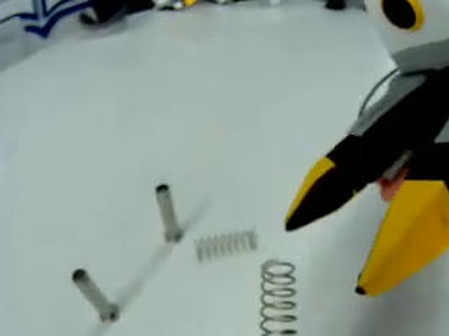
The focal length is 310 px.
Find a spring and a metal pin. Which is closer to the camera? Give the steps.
Spring: at (244, 241), depth ≈ 26.3 cm
Metal pin: at (109, 312), depth ≈ 19.5 cm
Comparison: 19.5 < 26.3
Answer: metal pin
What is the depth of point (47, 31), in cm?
144.4
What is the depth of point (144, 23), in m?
0.821
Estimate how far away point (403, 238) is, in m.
0.105
